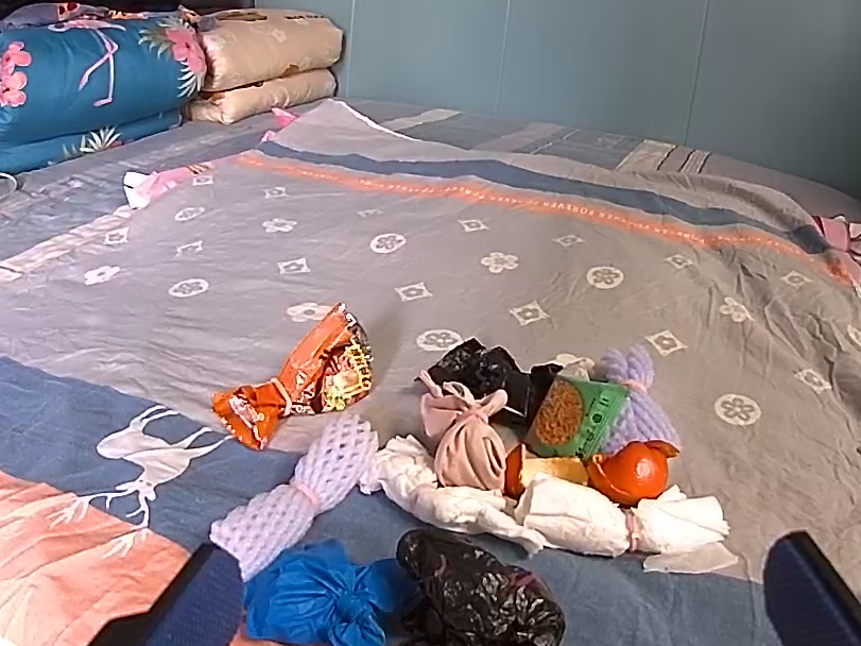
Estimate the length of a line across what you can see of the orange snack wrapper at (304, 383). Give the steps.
Physical size ~ 13.1 cm
Endpoints: (234, 435), (366, 338)
Apparent size = sqrt((366 - 234)**2 + (435 - 338)**2) = 164 px
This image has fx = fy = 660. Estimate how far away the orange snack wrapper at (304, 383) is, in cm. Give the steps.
Distance = focal length * physical size / apparent size = 660 * 13.1 / 164 = 52.7 cm
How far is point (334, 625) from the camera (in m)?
0.307
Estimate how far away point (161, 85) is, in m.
1.368
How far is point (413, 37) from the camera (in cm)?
197.6
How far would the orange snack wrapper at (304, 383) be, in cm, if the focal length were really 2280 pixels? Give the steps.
Distance = focal length * physical size / apparent size = 2280 * 13.1 / 164 = 182.1 cm
